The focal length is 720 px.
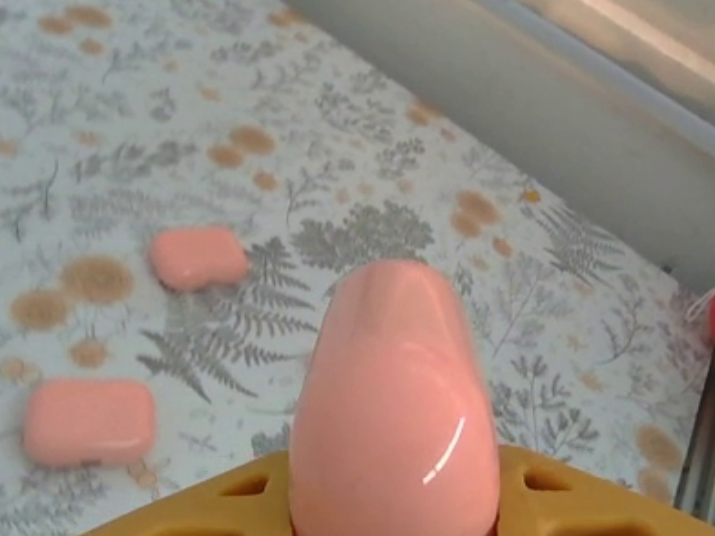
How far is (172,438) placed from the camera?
38.5 centimetres

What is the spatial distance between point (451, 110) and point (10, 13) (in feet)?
1.643

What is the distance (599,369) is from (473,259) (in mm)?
134

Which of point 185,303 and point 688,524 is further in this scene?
point 185,303

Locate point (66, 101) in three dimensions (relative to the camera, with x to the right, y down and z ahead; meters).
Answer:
(-0.223, -0.129, 0.551)

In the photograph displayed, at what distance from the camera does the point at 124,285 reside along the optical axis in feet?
1.460

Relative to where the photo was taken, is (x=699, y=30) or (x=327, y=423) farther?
(x=699, y=30)

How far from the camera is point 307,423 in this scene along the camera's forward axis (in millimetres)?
74

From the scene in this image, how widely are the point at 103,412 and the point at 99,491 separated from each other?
3.6 centimetres

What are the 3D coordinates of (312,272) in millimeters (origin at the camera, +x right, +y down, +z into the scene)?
(-32, 3, 519)

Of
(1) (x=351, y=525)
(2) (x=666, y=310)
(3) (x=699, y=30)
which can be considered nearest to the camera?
(1) (x=351, y=525)

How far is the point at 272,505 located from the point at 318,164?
0.556 meters

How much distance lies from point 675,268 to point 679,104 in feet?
0.635

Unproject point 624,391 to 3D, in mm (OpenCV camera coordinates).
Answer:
(209, 96, 560)

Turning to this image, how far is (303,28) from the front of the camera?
81.6 cm

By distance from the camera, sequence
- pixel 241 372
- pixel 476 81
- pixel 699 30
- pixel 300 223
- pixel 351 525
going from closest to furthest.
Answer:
pixel 351 525 < pixel 241 372 < pixel 300 223 < pixel 699 30 < pixel 476 81

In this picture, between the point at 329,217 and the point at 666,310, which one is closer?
the point at 329,217

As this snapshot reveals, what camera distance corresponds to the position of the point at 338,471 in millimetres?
69

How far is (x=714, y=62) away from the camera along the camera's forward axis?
2.393 ft

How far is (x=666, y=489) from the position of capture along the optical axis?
50.1 cm

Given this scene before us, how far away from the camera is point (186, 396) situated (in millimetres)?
406

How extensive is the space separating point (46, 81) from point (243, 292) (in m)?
0.246

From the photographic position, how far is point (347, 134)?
0.679m
